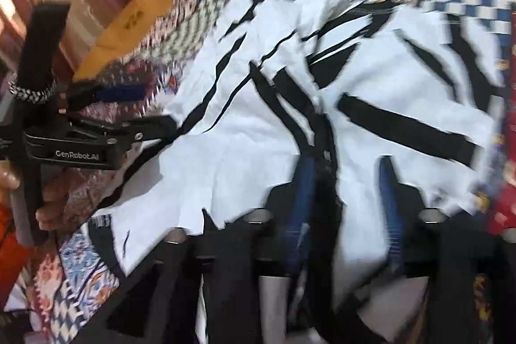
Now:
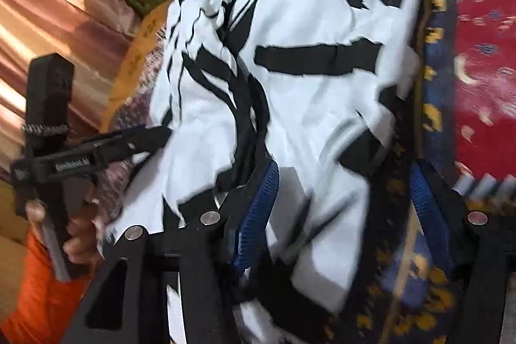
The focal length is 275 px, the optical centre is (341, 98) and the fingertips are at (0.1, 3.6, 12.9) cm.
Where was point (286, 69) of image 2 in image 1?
[372, 127]
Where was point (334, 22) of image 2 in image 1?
[431, 106]
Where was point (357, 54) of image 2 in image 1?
[452, 144]
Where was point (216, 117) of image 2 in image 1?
[274, 142]
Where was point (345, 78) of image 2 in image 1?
[436, 161]
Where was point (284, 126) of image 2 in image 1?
[361, 180]
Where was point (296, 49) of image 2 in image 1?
[387, 114]
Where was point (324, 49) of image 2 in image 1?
[418, 125]
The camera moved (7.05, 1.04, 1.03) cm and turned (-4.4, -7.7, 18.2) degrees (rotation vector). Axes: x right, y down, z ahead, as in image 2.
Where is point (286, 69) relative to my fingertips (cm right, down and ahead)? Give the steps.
In image 1: (372, 127)
Lens distortion: small
Without the rotation = (372, 127) rotated by (4.4, 7.7, -18.2) degrees = (414, 89)
Disparity in x = 414 - 286 = 128 px
Pixels from centre = 414 - 341 = 73 px
Depth = (focal length · move right - pixels from centre · move ahead) / disparity = (275 · 7.05 - 73 · 1.03) / 128 = (1938.75 - 75.19) / 128 = 1863.56 / 128 = 14.6 cm
Right of the camera = (x - centre x) · depth / focal length = (286 - 341) · 14.6 / 275 = -2.9 cm
Down from the camera = (y - centre y) · depth / focal length = (69 - 98) · 14.6 / 275 = -1.5 cm
From the fingertips = (right, down, depth) - fingertips = (-2.9, -1.5, 14.6) - (0.1, 3.6, 12.9) = (-3.0, -5.1, 1.7) cm
Would closing now pinch that exact spot? no
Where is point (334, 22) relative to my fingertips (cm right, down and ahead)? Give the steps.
In image 1: (431, 106)
Lens distortion: small
Without the rotation = (431, 106) rotated by (4.4, 7.7, -18.2) degrees = (468, 49)
Disparity in x = 468 - 334 = 134 px
Pixels from centre = 468 - 341 = 127 px
Depth = (focal length · move right - pixels from centre · move ahead) / disparity = (275 · 7.05 - 127 · 1.03) / 134 = (1938.75 - 130.81) / 134 = 1807.94 / 134 = 13.5 cm
Right of the camera = (x - centre x) · depth / focal length = (334 - 341) · 13.5 / 275 = -0.3 cm
Down from the camera = (y - centre y) · depth / focal length = (22 - 98) · 13.5 / 275 = -3.7 cm
From the fingertips = (right, down, depth) - fingertips = (-0.3, -3.7, 13.5) - (0.1, 3.6, 12.9) = (-0.4, -7.3, 0.6) cm
Would closing now pinch that exact spot? no
